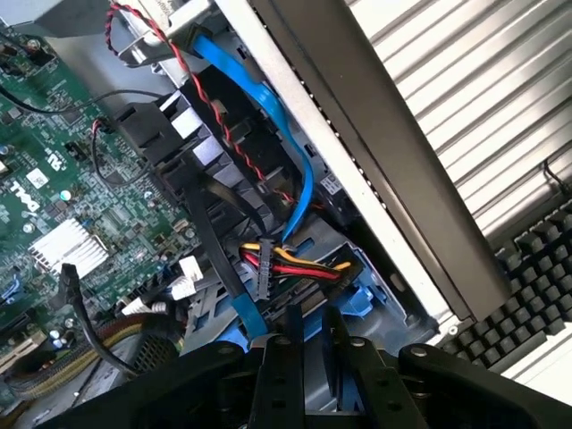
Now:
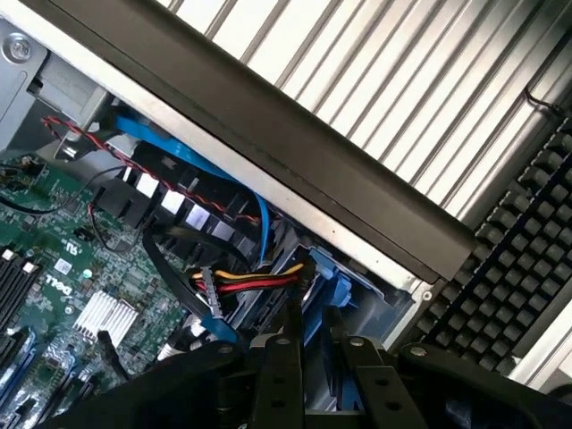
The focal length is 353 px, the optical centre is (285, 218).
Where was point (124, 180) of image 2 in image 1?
[161, 110]
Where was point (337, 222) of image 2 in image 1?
[399, 231]
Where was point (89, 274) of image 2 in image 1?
[67, 197]
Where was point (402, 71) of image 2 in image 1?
[450, 102]
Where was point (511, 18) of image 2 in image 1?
[558, 91]
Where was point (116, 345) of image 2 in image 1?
hidden
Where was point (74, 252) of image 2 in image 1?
[56, 167]
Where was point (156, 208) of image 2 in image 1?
[186, 152]
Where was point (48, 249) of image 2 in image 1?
[26, 154]
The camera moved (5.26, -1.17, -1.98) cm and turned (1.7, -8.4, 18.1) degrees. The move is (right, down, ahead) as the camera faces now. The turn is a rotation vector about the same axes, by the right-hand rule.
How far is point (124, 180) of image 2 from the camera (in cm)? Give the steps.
Match in image 1: (161, 110)
Lens distortion: small
Without the rotation = (161, 110) rotated by (-1.7, 8.4, -18.1) degrees = (193, 159)
Shift in x = 193 - 124 = 69 px
Pixels from centre = 193 - 285 = -92 px
Depth = (focal length * move right - pixels from centre * move ahead) / shift = (353 * 5.26 - (-92) * (-1.98)) / 69 = (1856.78 - 182.16) / 69 = 1674.62 / 69 = 24.3 cm
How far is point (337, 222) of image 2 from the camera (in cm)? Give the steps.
Match in image 1: (399, 231)
Lens distortion: small
Without the rotation = (399, 231) rotated by (-1.7, 8.4, -18.1) degrees = (459, 196)
Shift in x = 459 - 337 = 122 px
Pixels from centre = 459 - 285 = 174 px
Depth = (focal length * move right - pixels from centre * move ahead) / shift = (353 * 5.26 - 174 * (-1.98)) / 122 = (1856.78 - (-344.52)) / 122 = 2201.3 / 122 = 18.0 cm
